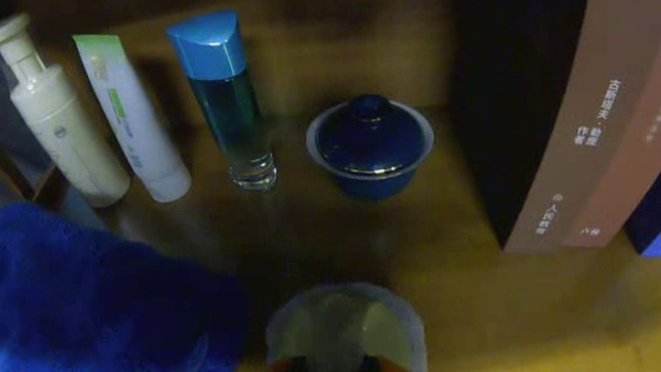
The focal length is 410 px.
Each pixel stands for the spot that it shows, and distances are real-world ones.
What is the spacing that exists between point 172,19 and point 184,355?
26.5cm

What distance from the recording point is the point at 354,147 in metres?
0.23

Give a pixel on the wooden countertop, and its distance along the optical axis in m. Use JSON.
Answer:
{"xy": [588, 357], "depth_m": 0.170}

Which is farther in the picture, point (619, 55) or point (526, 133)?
point (526, 133)

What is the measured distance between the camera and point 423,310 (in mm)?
210

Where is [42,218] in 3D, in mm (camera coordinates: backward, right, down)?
(-197, -171, 20)

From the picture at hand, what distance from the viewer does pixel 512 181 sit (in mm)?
214

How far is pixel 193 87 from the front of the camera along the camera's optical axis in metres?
0.22

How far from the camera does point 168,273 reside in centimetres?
18.0

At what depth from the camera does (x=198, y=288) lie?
0.579 feet

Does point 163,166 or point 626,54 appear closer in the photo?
point 626,54

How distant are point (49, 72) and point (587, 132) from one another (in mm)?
309

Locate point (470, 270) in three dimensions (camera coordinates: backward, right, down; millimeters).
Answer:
(-223, 81, 56)

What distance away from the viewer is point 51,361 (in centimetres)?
13.8

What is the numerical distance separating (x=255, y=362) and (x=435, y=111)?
25.5 cm

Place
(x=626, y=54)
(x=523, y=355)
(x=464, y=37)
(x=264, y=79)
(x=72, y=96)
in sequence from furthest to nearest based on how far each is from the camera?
1. (x=264, y=79)
2. (x=464, y=37)
3. (x=72, y=96)
4. (x=523, y=355)
5. (x=626, y=54)

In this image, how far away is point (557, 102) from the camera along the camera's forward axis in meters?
0.14

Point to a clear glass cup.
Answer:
(343, 357)

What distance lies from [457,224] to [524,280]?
5.9 centimetres
